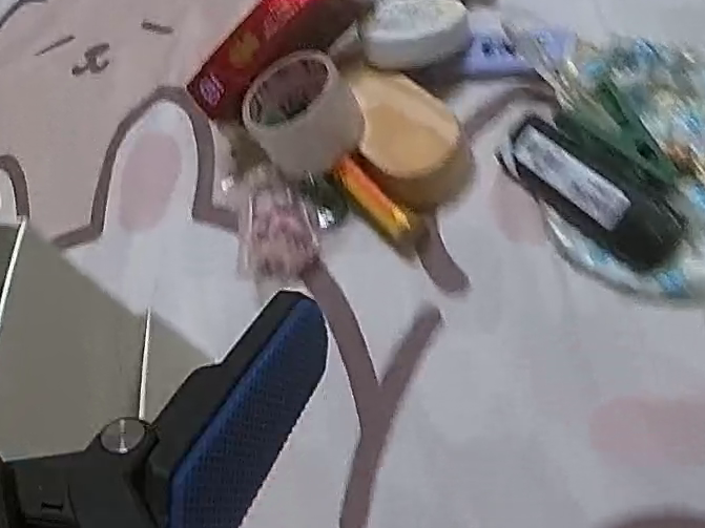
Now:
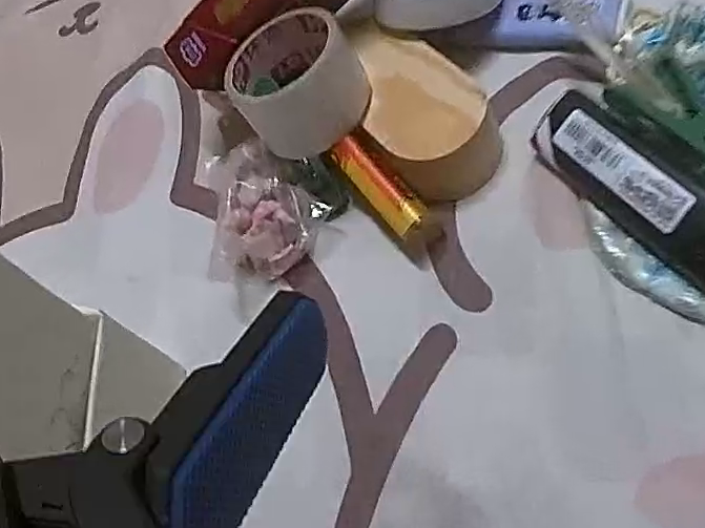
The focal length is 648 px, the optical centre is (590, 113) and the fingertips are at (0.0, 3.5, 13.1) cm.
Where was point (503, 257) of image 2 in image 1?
[477, 250]
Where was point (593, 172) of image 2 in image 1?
[546, 179]
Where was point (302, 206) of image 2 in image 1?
[310, 215]
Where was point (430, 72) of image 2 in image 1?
[411, 101]
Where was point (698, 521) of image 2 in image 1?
[639, 454]
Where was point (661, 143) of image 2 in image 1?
[600, 154]
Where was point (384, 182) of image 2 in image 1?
[378, 193]
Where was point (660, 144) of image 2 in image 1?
[600, 155]
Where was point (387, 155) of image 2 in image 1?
[379, 172]
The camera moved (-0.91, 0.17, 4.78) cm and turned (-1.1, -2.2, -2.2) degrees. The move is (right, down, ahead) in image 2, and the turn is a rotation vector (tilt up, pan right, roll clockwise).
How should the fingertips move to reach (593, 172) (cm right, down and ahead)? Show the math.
Match in image 1: (546, 179)
Lens distortion: small
Without the rotation = (546, 179) rotated by (1.1, 2.2, 2.2) degrees = (569, 165)
Shift in x = 569 - 593 = -24 px
Pixels from centre = 569 - 590 = -21 px
Depth = (focal length * move right - pixels from centre * move ahead) / shift = (648 * (-0.91) - (-21) * 4.78) / (-24) = (-589.68 - (-100.38)) / (-24) = -489.3 / (-24) = 20.4 cm
Right of the camera = (x - centre x) * depth / focal length = (593 - 590) * 20.4 / 648 = 0.1 cm
Down from the camera = (y - centre y) * depth / focal length = (172 - 113) * 20.4 / 648 = 1.9 cm
Offset = (right, down, depth) - fingertips = (0.1, 1.9, 20.4) - (0.0, 3.5, 13.1) = (0.1, -1.6, 7.3) cm
Between the fingers? no
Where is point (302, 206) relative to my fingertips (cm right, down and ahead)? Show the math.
Match in image 1: (310, 215)
Lens distortion: too large to triangulate
Depth ~ 20.3 cm
Right of the camera ~ -9.8 cm
Down from the camera ~ 3.2 cm
Offset = (right, down, depth) - fingertips = (-9.8, 3.2, 20.3) - (0.0, 3.5, 13.1) = (-9.8, -0.3, 7.2) cm
Between the fingers? no
